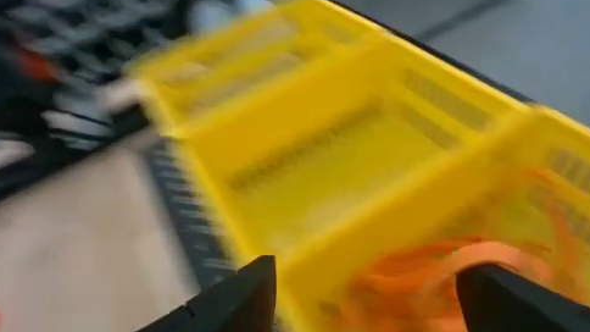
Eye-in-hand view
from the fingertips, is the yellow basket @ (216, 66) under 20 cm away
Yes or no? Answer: No.
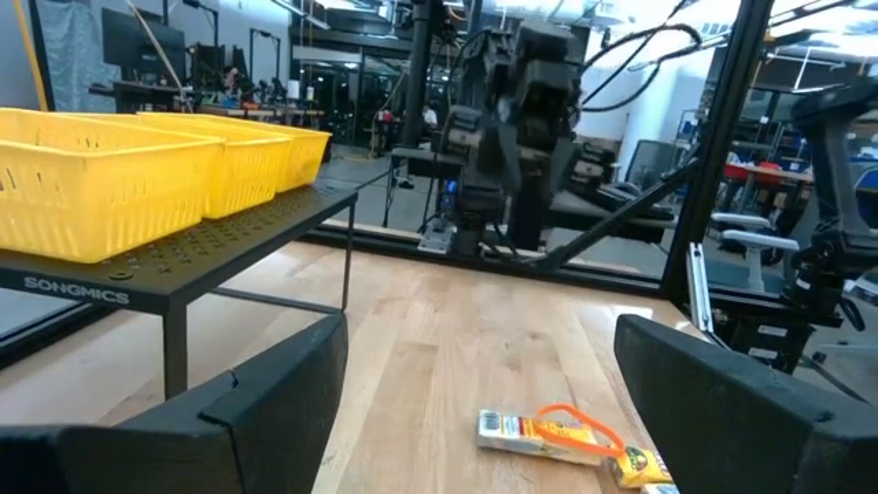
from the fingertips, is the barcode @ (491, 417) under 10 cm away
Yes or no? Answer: No.
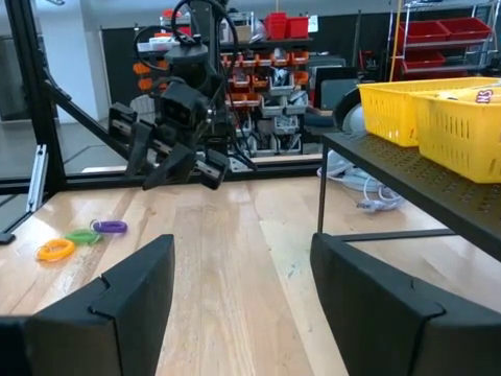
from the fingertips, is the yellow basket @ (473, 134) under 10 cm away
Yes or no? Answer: No.
